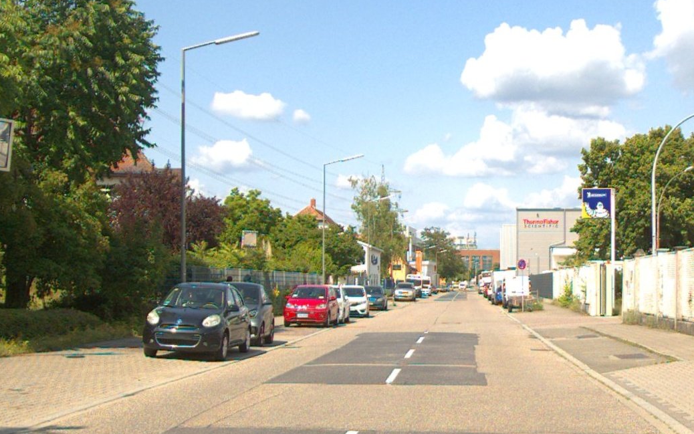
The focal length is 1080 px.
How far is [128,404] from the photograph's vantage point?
13928 millimetres

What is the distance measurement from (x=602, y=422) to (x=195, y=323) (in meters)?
12.1

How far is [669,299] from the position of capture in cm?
3250

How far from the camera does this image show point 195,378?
17.8 m

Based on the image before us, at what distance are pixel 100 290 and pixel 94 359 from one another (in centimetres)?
1442

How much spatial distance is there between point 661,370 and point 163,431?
974 cm

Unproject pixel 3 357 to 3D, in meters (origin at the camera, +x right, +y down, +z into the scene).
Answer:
(-6.38, 2.52, 20.79)

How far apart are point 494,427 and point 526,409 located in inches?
63.8

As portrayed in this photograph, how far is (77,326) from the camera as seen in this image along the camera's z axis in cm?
2745

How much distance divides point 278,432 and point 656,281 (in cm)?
2599

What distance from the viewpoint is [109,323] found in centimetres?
2993

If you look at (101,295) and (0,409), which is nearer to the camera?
(0,409)

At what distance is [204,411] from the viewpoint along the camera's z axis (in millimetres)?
12934

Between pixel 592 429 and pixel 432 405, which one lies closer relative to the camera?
pixel 592 429

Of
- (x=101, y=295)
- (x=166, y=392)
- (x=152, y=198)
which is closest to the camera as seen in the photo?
(x=166, y=392)

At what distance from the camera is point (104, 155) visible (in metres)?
30.6

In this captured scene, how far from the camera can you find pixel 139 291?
33.1 meters

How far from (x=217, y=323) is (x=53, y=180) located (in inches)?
293

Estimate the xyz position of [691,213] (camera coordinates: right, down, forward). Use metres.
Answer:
(25.08, -0.28, 76.89)

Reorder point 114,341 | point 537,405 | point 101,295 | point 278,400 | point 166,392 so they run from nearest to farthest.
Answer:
point 537,405
point 278,400
point 166,392
point 114,341
point 101,295

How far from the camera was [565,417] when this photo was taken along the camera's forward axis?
12.1m

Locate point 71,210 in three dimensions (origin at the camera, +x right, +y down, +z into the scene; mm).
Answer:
(-6891, -123, 28130)

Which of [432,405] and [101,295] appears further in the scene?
[101,295]
